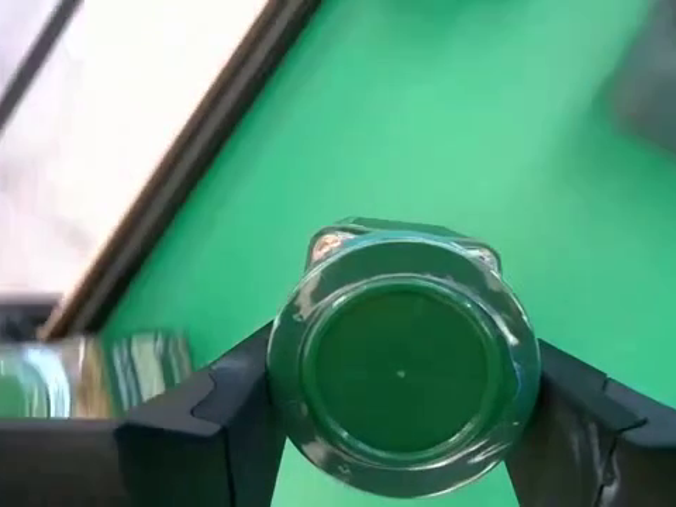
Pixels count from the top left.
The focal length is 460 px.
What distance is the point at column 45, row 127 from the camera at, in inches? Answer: about 55.3in
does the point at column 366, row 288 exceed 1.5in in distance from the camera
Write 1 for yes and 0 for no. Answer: 1
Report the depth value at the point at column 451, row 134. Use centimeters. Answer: about 26.0cm
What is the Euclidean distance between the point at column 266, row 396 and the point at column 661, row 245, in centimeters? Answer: about 23.6cm
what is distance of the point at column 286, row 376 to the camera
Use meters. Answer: about 0.075m
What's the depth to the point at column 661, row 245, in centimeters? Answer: about 22.8cm
